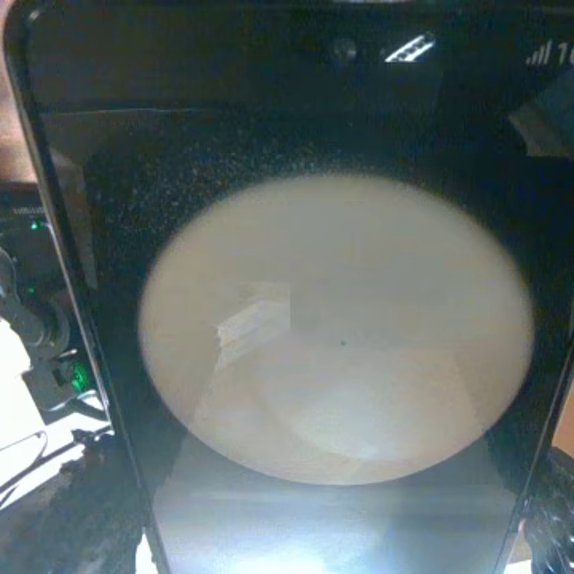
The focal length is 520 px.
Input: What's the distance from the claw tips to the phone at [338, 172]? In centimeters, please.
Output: 5.8 centimeters
